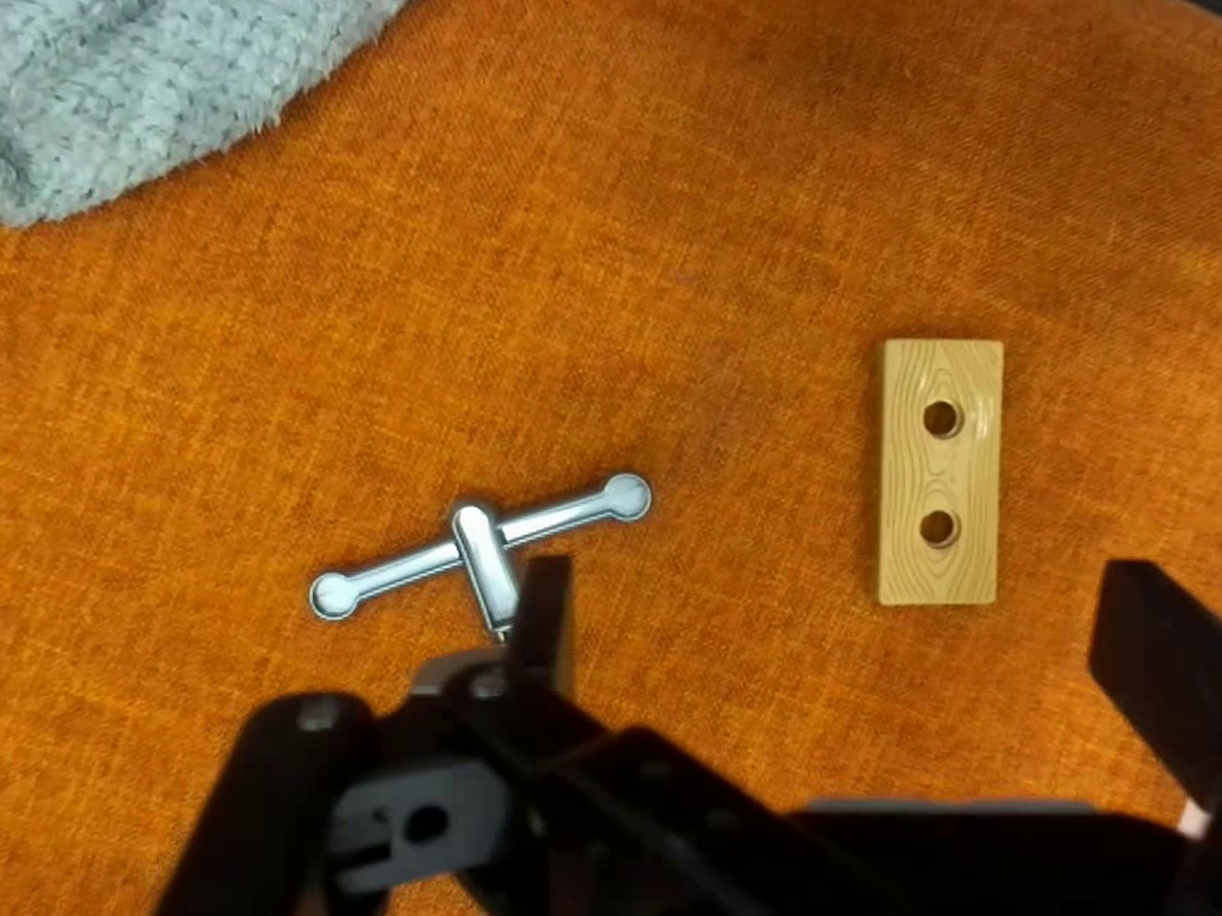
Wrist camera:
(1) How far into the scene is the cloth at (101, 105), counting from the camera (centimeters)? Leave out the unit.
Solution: 28.1
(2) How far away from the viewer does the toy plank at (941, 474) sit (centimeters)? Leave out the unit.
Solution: 31.4
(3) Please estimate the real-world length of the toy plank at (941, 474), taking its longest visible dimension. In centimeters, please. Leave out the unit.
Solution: 8.8
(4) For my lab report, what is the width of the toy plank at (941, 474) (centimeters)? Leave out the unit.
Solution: 4.0
